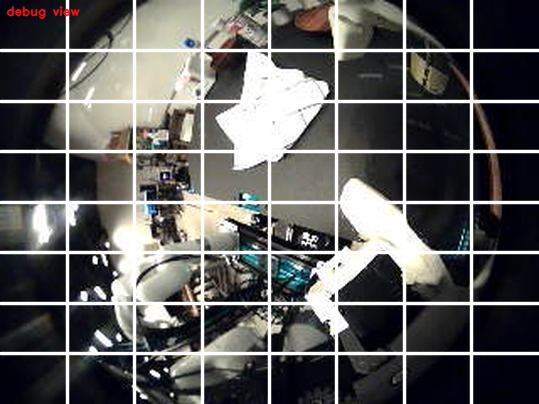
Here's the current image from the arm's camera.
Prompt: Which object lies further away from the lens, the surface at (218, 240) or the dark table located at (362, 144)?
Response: the surface at (218, 240)

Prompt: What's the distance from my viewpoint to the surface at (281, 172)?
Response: approximately 0.287 metres

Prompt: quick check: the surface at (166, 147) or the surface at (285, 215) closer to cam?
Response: the surface at (285, 215)

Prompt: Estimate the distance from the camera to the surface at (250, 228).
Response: approximately 0.517 metres

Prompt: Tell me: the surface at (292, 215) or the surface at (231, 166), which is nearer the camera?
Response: the surface at (292, 215)

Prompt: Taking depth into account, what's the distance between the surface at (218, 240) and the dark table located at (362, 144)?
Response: approximately 0.558 metres

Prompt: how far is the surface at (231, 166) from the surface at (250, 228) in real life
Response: approximately 0.259 metres

